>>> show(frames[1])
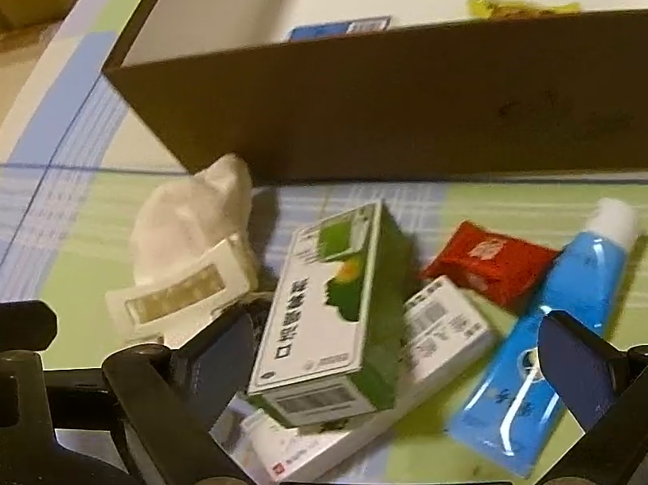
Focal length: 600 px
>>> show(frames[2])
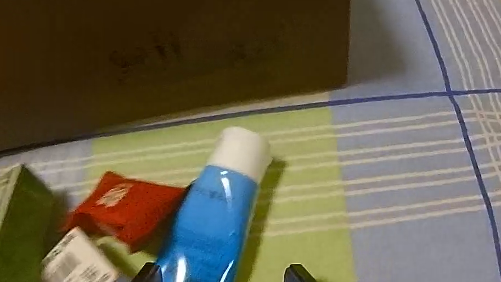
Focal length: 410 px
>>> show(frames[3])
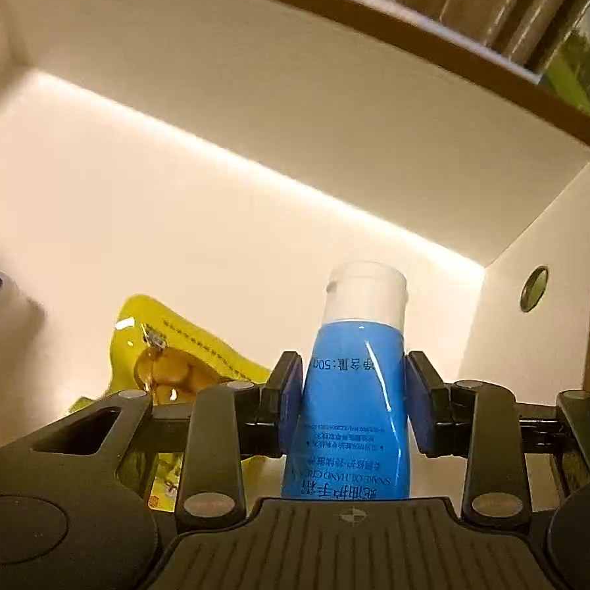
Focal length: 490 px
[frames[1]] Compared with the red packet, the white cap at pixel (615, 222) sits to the right in the photo.
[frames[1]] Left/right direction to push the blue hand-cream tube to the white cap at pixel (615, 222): right.
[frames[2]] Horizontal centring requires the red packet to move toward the right.
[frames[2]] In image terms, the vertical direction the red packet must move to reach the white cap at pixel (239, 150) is up.
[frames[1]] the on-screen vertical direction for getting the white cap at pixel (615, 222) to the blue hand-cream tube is down
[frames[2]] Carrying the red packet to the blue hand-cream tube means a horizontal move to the right in the frame.
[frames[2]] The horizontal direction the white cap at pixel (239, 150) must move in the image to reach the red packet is left.
